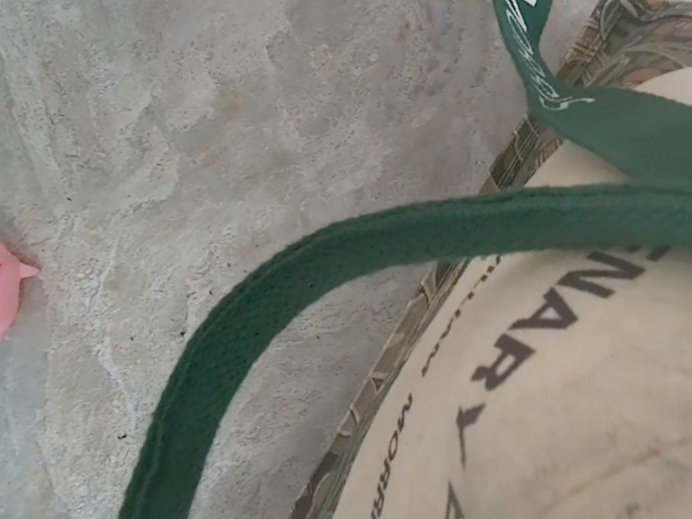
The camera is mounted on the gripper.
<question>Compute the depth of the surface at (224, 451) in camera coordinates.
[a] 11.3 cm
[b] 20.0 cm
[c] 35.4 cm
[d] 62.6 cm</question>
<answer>c</answer>
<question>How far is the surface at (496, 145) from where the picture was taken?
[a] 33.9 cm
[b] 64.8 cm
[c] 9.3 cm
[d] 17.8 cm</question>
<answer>a</answer>
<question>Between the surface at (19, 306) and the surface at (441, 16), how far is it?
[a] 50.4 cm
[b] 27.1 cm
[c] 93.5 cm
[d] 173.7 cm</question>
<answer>b</answer>
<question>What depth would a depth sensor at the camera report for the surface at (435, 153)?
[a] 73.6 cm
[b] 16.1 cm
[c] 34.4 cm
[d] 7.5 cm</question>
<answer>c</answer>
